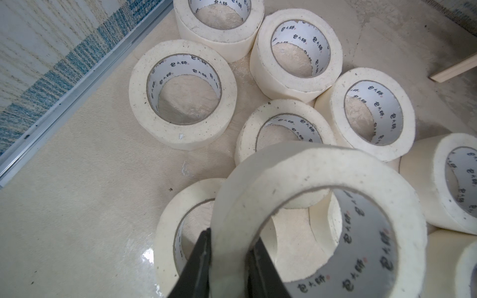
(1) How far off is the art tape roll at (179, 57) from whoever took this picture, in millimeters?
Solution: about 194 mm
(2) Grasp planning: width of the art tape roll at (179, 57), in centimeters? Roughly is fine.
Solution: about 12 cm
